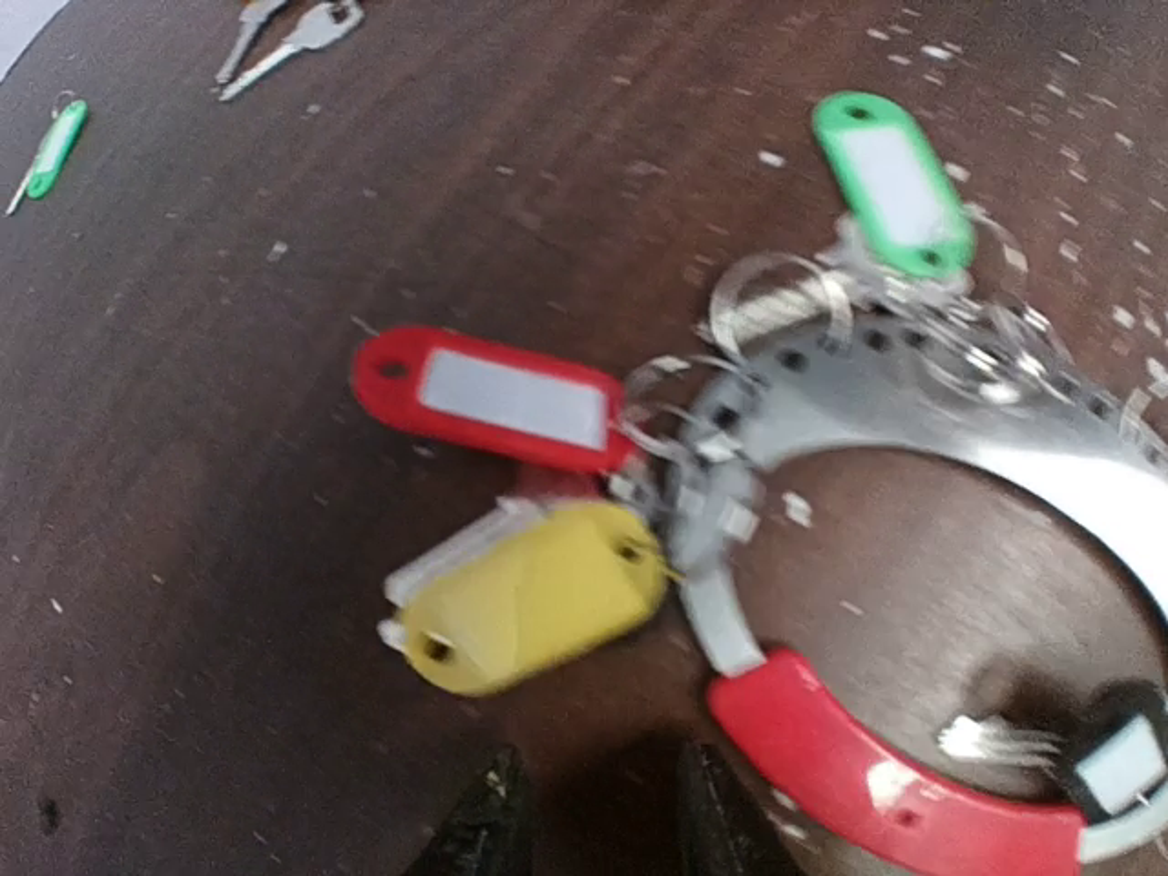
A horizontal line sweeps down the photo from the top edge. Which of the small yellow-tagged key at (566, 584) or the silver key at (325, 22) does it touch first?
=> the silver key
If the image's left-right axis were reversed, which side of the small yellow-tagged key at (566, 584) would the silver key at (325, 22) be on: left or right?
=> right
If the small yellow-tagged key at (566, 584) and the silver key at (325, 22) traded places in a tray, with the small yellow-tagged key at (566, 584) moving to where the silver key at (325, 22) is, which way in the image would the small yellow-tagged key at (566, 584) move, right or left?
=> left
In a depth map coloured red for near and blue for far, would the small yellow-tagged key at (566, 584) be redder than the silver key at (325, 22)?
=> yes
